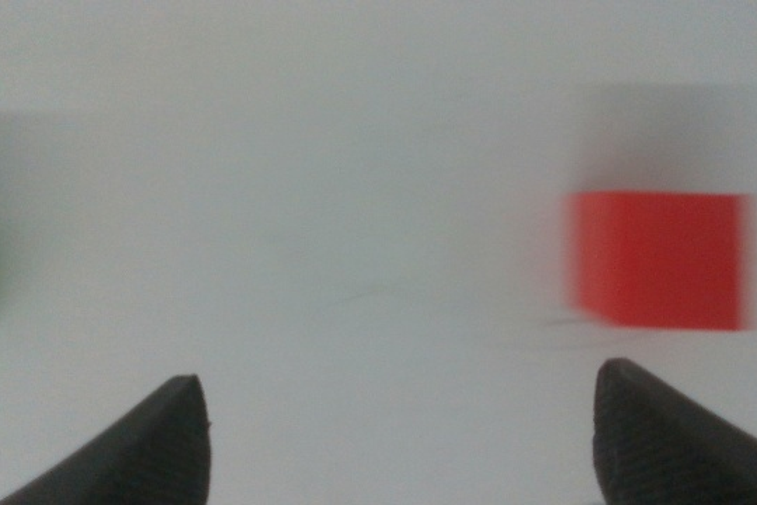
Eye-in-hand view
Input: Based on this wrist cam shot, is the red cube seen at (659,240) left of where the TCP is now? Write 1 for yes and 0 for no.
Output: 0
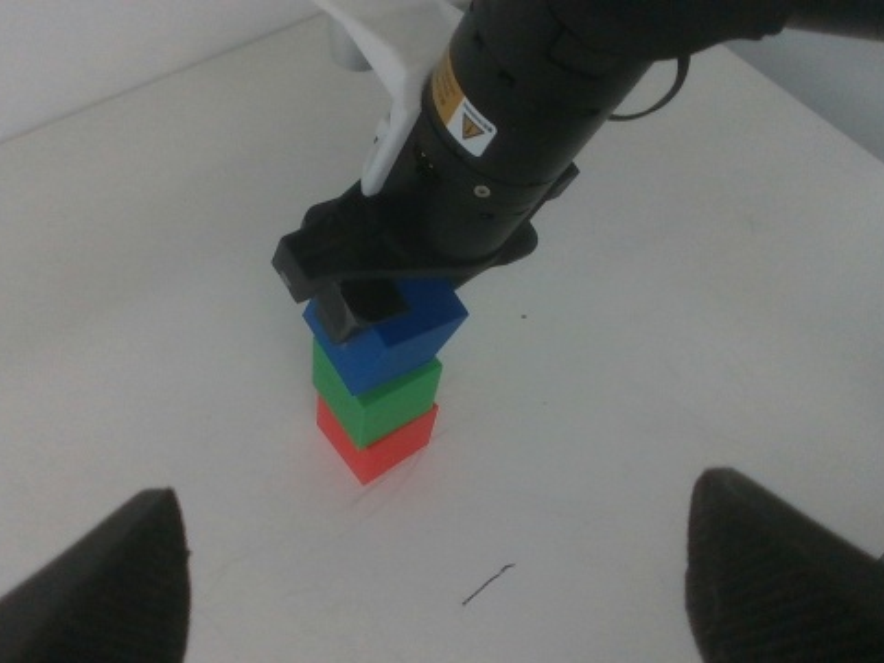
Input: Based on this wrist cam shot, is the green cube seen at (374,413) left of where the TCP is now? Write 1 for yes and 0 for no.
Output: 1
